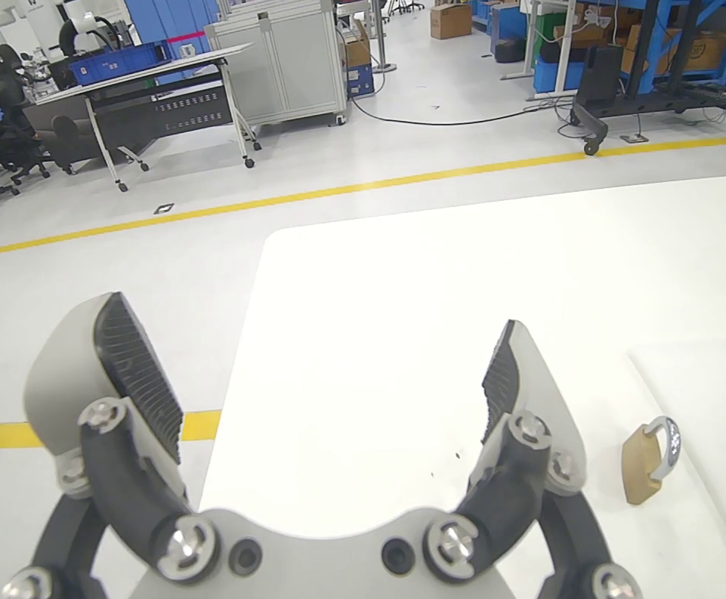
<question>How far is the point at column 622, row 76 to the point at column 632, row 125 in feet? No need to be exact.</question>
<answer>1 foot</answer>
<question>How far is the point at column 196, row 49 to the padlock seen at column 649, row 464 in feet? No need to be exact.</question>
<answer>11 feet</answer>
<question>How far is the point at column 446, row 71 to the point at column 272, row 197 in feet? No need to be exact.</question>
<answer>9 feet</answer>
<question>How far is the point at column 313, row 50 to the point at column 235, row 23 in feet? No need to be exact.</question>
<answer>2 feet</answer>
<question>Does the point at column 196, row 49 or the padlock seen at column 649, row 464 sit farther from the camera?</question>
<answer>the point at column 196, row 49</answer>
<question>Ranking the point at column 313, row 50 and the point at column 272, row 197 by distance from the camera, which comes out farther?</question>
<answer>the point at column 313, row 50</answer>
